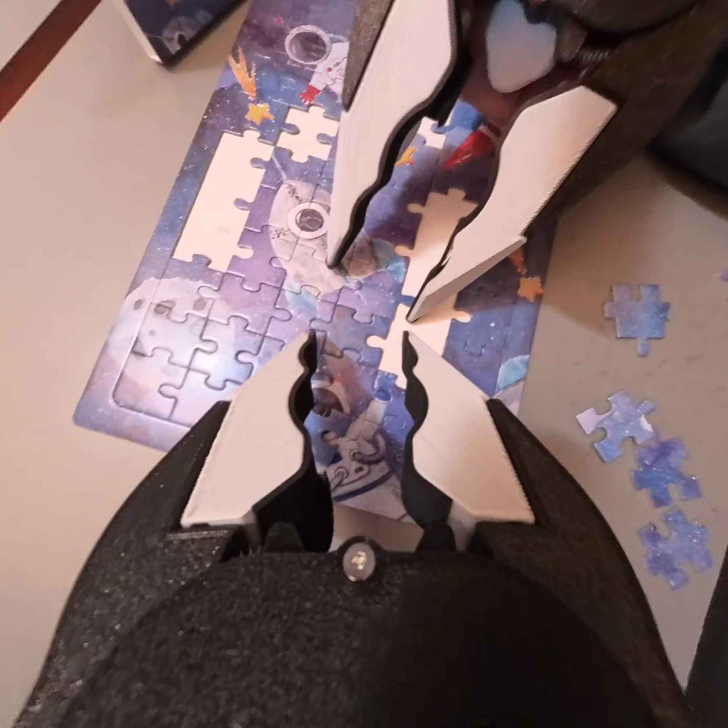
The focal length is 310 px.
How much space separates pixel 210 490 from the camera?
0.067m

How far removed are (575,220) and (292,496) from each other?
0.206m

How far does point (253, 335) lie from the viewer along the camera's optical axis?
0.157 metres

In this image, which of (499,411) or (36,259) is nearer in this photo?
(499,411)

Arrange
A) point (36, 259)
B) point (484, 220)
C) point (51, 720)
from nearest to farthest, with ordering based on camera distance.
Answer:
point (51, 720)
point (484, 220)
point (36, 259)

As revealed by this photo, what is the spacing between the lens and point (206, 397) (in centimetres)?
15.1

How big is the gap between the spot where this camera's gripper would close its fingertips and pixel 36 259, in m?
0.174

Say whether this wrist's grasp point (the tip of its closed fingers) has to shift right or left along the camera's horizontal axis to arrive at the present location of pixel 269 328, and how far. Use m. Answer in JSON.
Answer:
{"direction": "left", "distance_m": 0.049}

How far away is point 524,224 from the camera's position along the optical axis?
0.111m

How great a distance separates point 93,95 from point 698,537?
398mm

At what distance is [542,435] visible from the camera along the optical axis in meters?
0.156

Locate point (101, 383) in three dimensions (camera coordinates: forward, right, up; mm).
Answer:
(150, -129, -9)

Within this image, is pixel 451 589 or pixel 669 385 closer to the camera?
pixel 451 589

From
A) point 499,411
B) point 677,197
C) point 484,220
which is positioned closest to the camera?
point 499,411

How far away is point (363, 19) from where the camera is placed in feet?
0.319

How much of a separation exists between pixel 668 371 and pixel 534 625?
185 mm

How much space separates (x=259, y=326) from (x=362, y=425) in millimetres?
74

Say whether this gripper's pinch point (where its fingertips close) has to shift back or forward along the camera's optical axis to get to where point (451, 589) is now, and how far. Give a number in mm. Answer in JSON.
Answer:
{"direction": "back", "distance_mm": 104}

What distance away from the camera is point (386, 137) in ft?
0.366

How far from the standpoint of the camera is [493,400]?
93 mm

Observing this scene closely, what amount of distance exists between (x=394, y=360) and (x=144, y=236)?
0.148m

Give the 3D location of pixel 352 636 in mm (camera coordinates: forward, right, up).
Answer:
(43, -2, -39)

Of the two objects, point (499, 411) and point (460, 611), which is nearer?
point (460, 611)

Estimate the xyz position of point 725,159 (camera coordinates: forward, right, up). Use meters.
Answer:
(0.161, 0.191, 0.108)

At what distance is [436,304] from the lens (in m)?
0.149

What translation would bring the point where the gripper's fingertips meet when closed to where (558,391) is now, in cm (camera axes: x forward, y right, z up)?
(0.7, 10.1, -2.9)

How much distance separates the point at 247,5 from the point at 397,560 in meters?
0.296
